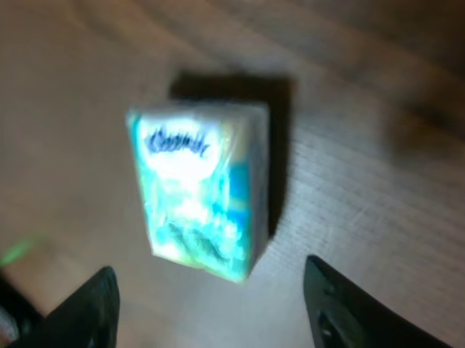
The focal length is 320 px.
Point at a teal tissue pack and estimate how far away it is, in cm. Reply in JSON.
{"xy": [200, 141], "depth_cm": 11.1}
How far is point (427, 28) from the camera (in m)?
0.089
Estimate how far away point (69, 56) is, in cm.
17.0
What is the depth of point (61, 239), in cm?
27.6
